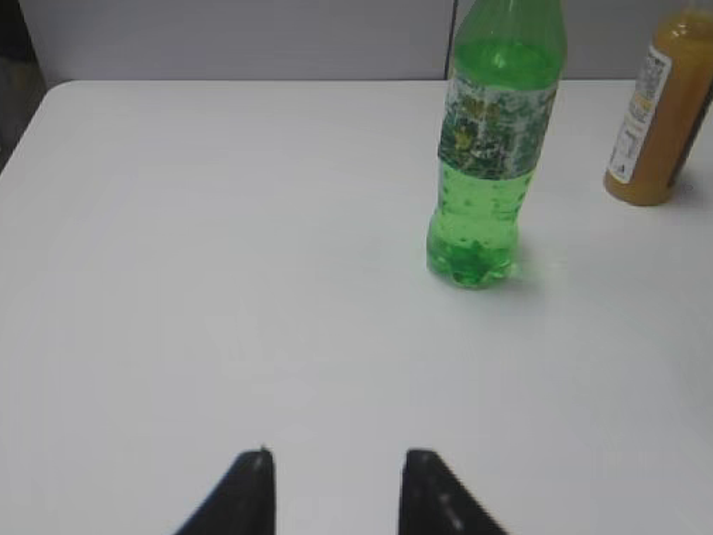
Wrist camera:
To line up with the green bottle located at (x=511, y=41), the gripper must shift right.
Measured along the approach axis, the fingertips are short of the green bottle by 30.2 centimetres.
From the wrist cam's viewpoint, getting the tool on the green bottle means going up.
